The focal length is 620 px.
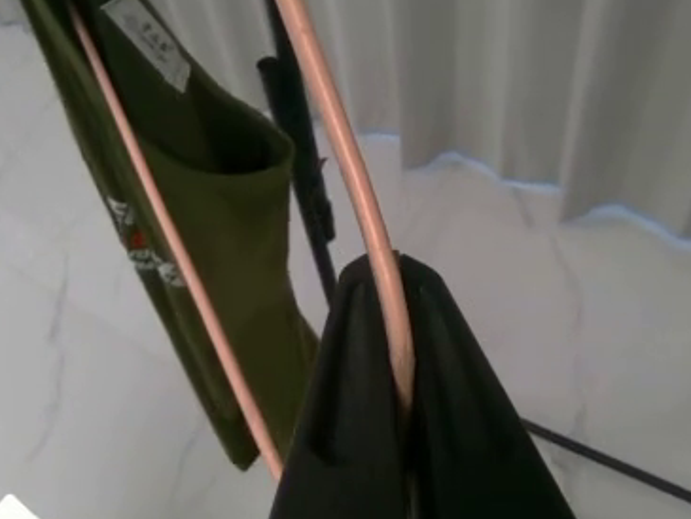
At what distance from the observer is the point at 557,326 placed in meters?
1.253

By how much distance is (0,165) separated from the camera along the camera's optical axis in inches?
72.37

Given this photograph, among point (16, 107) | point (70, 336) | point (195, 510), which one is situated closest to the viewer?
point (195, 510)

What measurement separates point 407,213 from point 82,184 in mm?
927

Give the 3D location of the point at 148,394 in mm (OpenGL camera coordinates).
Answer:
(-418, -288, -1285)

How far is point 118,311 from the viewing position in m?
1.432

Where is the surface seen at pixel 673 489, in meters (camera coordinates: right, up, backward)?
(0.555, -0.390, -1.021)

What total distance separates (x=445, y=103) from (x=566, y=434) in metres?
0.810

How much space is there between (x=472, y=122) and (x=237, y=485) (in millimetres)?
985

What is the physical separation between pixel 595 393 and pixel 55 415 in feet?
3.617

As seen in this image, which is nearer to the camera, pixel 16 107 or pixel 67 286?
pixel 67 286

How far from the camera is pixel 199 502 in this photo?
1.123 metres

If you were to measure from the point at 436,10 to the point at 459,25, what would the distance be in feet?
0.199

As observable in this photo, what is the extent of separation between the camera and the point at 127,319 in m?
1.417

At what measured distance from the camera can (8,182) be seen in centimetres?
178.3

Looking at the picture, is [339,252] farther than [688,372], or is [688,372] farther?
[339,252]

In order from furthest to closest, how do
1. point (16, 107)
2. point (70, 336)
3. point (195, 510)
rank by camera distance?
point (16, 107)
point (70, 336)
point (195, 510)

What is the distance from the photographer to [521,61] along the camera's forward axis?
4.215ft

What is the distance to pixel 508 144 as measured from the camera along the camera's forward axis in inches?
57.41

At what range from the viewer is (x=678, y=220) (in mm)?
1321

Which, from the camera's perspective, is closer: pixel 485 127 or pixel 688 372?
pixel 688 372

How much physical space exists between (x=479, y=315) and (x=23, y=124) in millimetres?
1571

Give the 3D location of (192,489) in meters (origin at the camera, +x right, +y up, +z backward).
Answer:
(-0.292, -0.439, -1.144)
